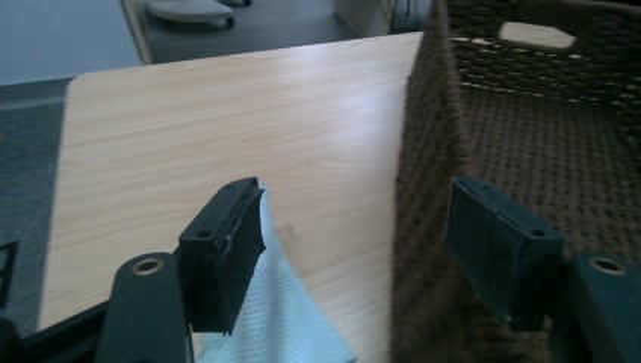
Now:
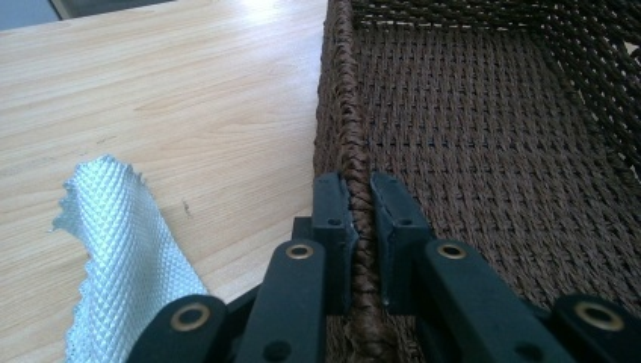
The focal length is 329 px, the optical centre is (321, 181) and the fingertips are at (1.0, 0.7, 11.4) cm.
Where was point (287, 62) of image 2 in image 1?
[367, 111]
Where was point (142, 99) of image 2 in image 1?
[248, 132]
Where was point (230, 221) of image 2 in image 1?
[328, 245]
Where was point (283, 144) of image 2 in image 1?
[370, 182]
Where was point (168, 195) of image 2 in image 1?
[274, 217]
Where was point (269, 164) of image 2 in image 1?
[359, 198]
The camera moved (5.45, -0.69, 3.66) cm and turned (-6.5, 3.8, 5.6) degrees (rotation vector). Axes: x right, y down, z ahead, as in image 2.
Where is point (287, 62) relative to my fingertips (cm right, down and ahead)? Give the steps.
Same point in image 1: (367, 111)
Lens distortion: small
Without the rotation = (367, 111) rotated by (6.5, -3.8, -5.6) degrees = (337, 68)
Parallax in x = 337 - 287 = 50 px
Pixels from centre = 337 - 321 = 16 px
Depth = (focal length * move right - pixels from centre * move ahead) / parallax = (329 * 5.45 - 16 * 3.66) / 50 = (1793.05 - 58.56) / 50 = 1734.49 / 50 = 34.7 cm
Right of the camera = (x - centre x) * depth / focal length = (287 - 321) * 34.7 / 329 = -3.6 cm
Down from the camera = (y - centre y) * depth / focal length = (62 - 181) * 34.7 / 329 = -12.6 cm
From the fingertips = (right, down, depth) - fingertips = (-3.6, -12.6, 34.7) - (1.0, 0.7, 11.4) = (-4.6, -13.3, 23.3) cm
Between the fingers? no
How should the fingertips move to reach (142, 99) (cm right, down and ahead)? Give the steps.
Same point in image 1: (248, 132)
Lens distortion: small
Without the rotation = (248, 132) rotated by (6.5, -3.8, -5.6) degrees = (216, 101)
Parallax in x = 216 - 142 = 74 px
Pixels from centre = 216 - 321 = -105 px
Depth = (focal length * move right - pixels from centre * move ahead) / parallax = (329 * 5.45 - (-105) * 3.66) / 74 = (1793.05 - (-384.3)) / 74 = 2177.35 / 74 = 29.4 cm
Right of the camera = (x - centre x) * depth / focal length = (142 - 321) * 29.4 / 329 = -16.0 cm
Down from the camera = (y - centre y) * depth / focal length = (99 - 181) * 29.4 / 329 = -7.3 cm
From the fingertips = (right, down, depth) - fingertips = (-16.0, -7.3, 29.4) - (1.0, 0.7, 11.4) = (-17.0, -8.0, 18.0) cm
Between the fingers? no
